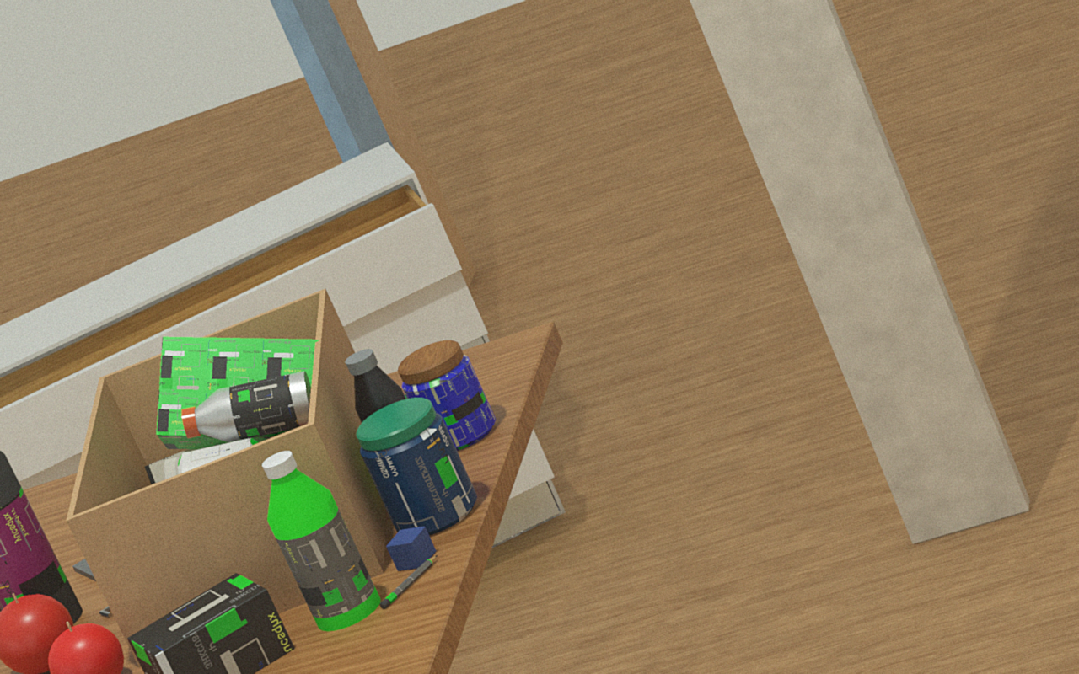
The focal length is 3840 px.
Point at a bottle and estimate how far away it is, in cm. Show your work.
Position in the image: (318, 547)
Endpoints: (274, 454), (354, 624)
Size in pixels = √((354 - 274)² + (624 - 454)²) = 188 px
True size ≈ 18.0 cm
Depth = focal length · true size / size in pixels = 3840 · 18.0 / 188 = 367.7 cm
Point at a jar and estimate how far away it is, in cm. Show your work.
Position in the image: (449, 390)
Endpoints: (422, 347), (471, 445)
Size in pixels = √((471 - 422)² + (445 - 347)²) = 110 px
True size ≈ 11.4 cm
Depth = focal length · true size / size in pixels = 3840 · 11.4 / 110 = 398.0 cm
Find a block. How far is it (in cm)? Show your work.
Position in the image: (410, 548)
Endpoints: (391, 556), (430, 539)
Size in pixels = √((430 - 391)² + (556 - 539)²) = 43 px
True size ≈ 4.1 cm
Depth = focal length · true size / size in pixels = 3840 · 4.1 / 43 = 366.1 cm
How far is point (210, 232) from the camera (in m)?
5.695
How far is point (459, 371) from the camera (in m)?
3.921
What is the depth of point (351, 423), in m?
3.870
